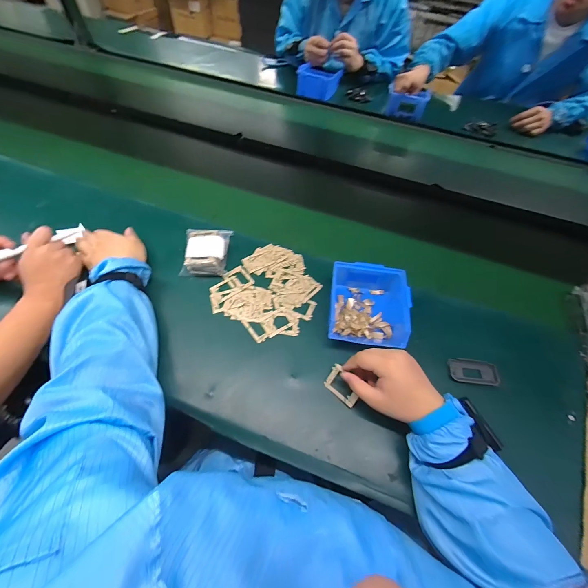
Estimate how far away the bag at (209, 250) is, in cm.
54.9
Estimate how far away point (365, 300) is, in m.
0.450
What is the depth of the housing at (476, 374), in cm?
45.6
